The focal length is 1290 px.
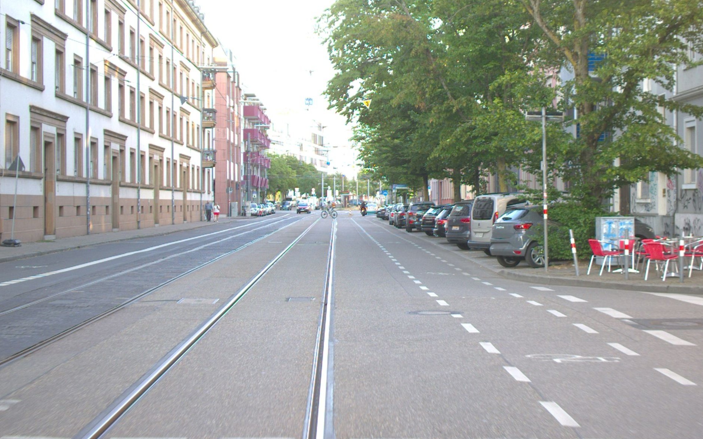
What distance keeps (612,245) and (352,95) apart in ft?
120

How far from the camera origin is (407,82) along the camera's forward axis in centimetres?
4867

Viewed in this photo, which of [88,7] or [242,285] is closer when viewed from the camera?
[242,285]

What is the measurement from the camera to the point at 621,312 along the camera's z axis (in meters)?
17.3

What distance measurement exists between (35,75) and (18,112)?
2.68m

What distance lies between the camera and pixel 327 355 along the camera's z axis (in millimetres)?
12903

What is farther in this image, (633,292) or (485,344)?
(633,292)

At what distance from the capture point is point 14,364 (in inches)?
478

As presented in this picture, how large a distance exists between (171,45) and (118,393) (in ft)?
229

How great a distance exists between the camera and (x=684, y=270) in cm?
2433

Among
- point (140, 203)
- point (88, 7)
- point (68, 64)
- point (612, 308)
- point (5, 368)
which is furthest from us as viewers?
point (140, 203)

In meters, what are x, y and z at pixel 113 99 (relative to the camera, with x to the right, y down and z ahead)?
(-10.87, -5.44, 58.67)

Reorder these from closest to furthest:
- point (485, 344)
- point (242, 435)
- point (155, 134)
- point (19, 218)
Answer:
point (242, 435) → point (485, 344) → point (19, 218) → point (155, 134)

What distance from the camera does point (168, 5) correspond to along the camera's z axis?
77.0 m

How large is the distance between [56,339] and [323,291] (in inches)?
309

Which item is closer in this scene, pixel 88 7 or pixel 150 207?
pixel 88 7

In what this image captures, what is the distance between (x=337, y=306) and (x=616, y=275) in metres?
8.31

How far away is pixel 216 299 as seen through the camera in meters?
19.9

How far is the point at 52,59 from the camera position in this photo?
1847 inches

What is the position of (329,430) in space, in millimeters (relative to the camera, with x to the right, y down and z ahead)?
(-148, 1408, 8613)

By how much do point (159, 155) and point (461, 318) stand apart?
58.3 meters

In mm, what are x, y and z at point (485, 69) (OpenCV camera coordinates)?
(4565, -5076, 43896)

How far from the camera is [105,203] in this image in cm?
5707
